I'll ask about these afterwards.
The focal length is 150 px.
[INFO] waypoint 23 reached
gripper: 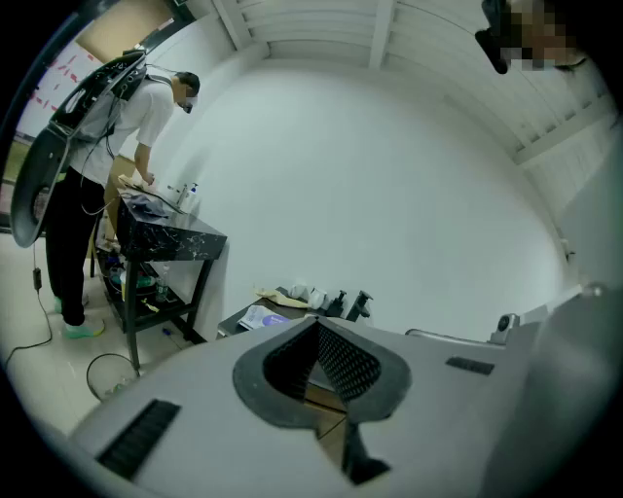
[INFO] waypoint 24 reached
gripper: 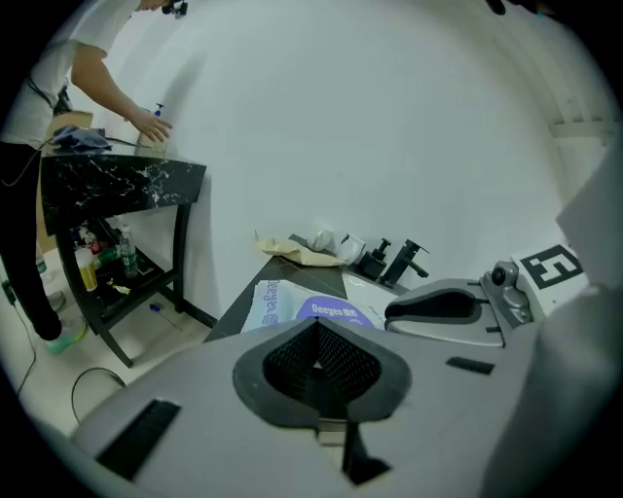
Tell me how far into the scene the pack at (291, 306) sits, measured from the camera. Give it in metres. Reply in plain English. Close to 0.170 m.
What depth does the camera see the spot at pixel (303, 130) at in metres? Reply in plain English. The depth is 0.409 m.
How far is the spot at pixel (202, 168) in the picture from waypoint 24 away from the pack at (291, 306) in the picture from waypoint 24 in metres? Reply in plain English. 0.577 m or so.
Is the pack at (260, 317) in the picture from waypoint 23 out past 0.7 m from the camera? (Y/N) N
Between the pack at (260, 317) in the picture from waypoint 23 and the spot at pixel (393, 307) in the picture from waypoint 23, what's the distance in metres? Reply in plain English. Best guess: 0.659 m.
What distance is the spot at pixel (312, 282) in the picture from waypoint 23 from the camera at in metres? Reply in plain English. Close to 0.742 m.
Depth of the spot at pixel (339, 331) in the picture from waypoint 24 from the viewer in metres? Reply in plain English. I'd say 0.078 m.
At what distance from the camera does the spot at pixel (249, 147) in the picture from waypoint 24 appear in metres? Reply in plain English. It's about 0.431 m away.
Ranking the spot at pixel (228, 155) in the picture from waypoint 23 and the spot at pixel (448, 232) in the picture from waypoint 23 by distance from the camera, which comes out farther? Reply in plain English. The spot at pixel (228, 155) in the picture from waypoint 23 is further away.
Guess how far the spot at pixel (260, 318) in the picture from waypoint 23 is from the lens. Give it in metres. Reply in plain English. Estimated at 0.371 m.
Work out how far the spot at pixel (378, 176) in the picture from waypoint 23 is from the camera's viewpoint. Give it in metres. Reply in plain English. Maybe 0.737 m.
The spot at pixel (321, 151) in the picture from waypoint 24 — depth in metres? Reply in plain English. It's about 0.428 m away.
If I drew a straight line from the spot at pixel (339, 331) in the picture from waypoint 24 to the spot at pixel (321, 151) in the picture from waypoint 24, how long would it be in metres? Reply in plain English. 0.506 m
